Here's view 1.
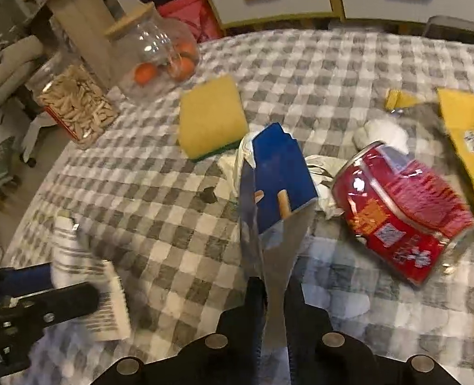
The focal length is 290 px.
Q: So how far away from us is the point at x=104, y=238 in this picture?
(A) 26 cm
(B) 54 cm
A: A
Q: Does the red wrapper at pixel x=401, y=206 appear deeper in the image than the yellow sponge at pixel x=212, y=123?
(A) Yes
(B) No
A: B
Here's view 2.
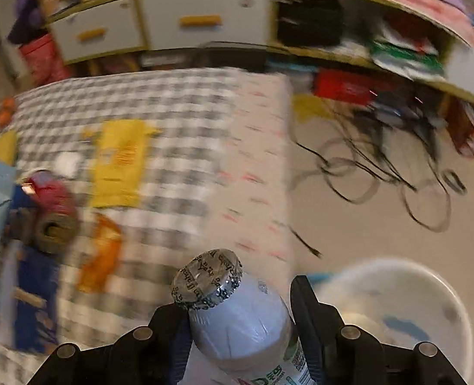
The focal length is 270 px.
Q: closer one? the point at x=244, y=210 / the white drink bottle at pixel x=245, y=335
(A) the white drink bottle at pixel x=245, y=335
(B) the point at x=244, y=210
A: A
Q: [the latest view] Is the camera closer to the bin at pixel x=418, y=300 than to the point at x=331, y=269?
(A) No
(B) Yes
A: B
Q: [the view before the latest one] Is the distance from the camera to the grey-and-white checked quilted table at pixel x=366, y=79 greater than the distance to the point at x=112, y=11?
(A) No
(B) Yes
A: A
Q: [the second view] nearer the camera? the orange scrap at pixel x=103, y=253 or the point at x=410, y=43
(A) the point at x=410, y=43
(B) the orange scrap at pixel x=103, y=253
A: B
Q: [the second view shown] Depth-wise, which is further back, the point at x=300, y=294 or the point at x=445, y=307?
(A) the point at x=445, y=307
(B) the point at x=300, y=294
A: A
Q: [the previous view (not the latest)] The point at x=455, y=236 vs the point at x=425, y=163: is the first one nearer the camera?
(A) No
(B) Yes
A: B
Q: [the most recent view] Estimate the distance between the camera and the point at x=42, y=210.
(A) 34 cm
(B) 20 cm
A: B
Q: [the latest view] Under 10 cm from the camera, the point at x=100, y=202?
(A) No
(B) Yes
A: A
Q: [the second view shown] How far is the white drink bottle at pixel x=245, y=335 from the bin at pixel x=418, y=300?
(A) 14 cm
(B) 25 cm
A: B
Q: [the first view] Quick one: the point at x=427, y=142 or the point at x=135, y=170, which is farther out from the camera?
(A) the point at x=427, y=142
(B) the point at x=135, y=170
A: B
